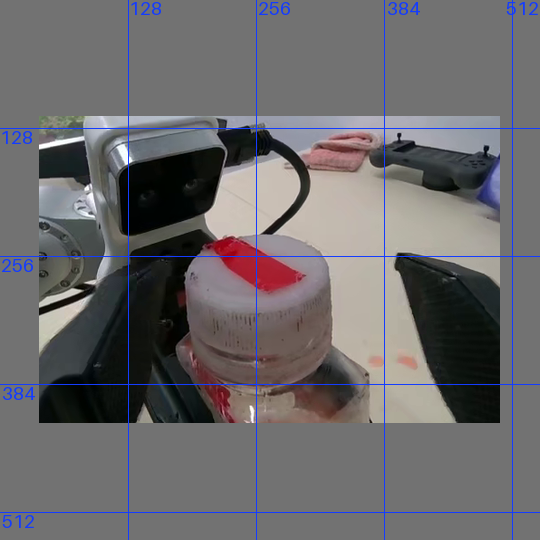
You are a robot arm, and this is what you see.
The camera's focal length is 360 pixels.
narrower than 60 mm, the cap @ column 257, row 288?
yes

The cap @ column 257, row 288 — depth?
Its depth is about 94 mm.

